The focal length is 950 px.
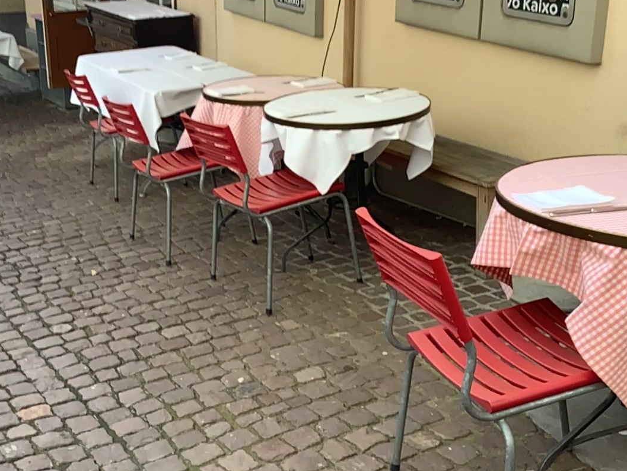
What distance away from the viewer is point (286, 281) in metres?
4.07

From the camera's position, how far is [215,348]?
3.44 m

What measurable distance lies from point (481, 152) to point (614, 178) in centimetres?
216

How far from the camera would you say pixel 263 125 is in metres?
3.91

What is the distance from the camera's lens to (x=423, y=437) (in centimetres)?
271

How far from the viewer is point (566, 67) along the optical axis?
3954 mm

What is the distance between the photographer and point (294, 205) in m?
3.86

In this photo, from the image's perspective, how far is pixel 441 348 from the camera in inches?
88.2

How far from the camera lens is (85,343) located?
3522 mm

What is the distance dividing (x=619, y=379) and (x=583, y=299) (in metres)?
0.18

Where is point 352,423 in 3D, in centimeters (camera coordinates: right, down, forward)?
(11, 56, 283)

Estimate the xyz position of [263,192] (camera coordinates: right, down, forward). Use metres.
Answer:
(-0.21, -0.18, 3.89)

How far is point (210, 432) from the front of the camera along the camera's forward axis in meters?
2.83

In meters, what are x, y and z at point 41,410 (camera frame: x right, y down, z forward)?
(-0.86, 0.55, 2.99)
